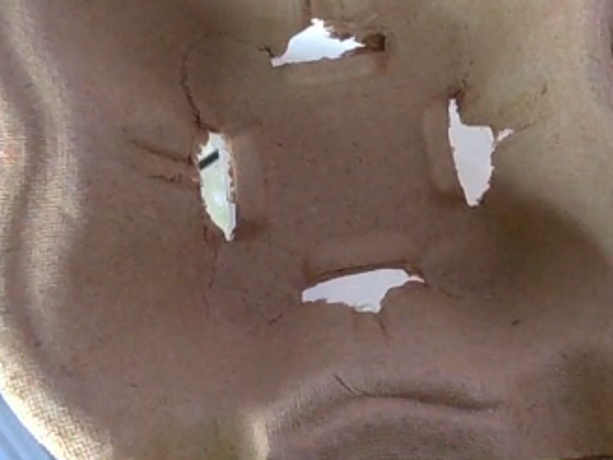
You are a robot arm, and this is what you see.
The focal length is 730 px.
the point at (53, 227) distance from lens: 9.3 centimetres.
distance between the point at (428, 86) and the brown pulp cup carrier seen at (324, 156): 2.0 centimetres.
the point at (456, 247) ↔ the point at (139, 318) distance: 4.7 centimetres.
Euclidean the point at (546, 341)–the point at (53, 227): 6.5 centimetres.
